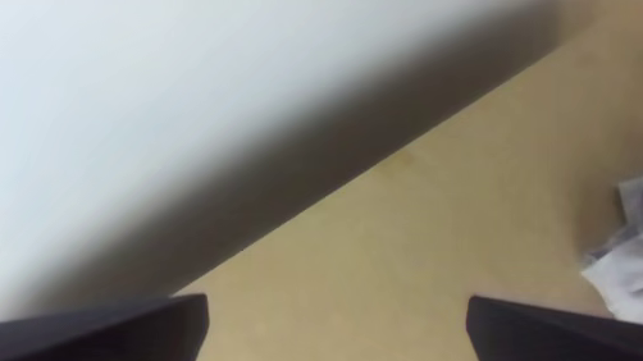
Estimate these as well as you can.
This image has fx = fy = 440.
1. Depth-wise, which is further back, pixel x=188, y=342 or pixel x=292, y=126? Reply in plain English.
Between pixel x=188, y=342 and pixel x=292, y=126, the one lying at greater depth is pixel x=292, y=126.
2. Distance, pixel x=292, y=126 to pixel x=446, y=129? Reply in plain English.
The estimated distance from pixel x=446, y=129 to pixel x=292, y=126 is 10 in.
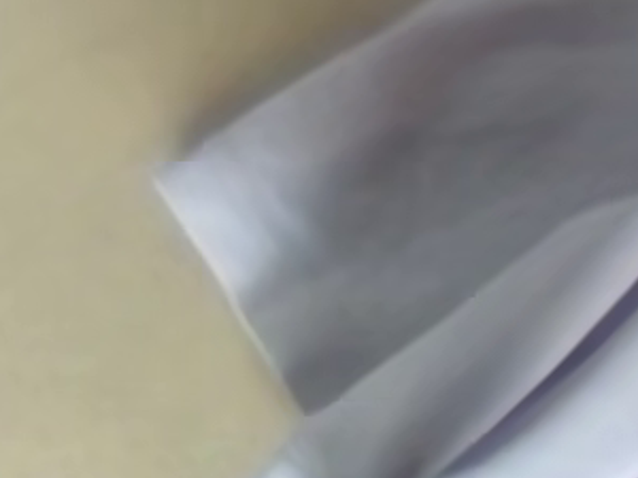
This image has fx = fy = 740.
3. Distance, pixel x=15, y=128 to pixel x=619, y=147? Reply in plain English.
The estimated distance from pixel x=619, y=147 to pixel x=15, y=128 is 6 in.
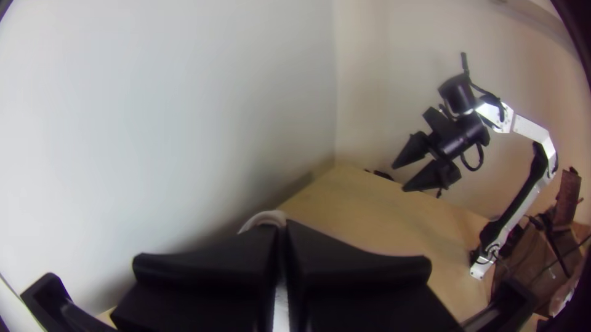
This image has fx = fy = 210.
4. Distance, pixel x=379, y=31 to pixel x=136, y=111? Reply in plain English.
The estimated distance from pixel x=136, y=111 to pixel x=379, y=31 is 68 in.
